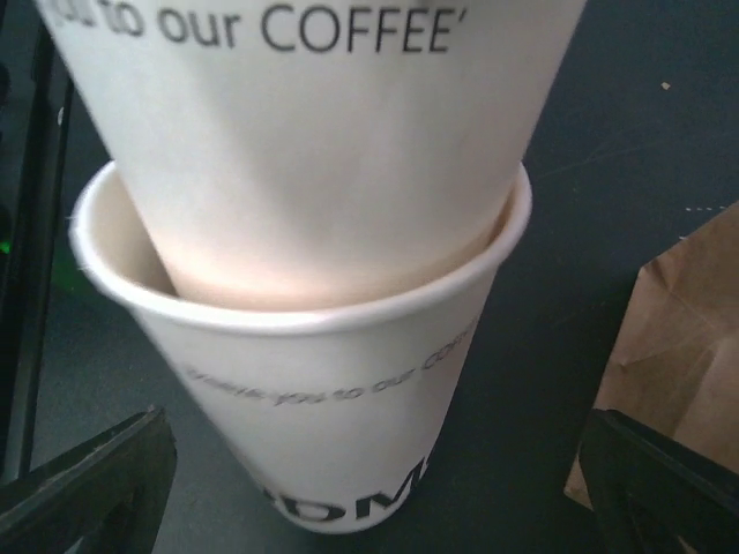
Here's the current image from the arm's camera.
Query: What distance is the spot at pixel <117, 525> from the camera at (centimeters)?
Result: That's 8.2 centimeters.
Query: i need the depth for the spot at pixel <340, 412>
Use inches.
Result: About 3.4 inches from the camera.
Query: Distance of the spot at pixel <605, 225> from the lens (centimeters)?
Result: Maybe 23.4 centimeters.
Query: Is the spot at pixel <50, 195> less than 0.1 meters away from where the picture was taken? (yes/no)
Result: No
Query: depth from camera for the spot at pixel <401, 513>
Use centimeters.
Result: Its depth is about 16.7 centimeters.
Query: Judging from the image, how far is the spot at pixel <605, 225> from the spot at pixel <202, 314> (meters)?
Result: About 0.227 meters, straight-line.
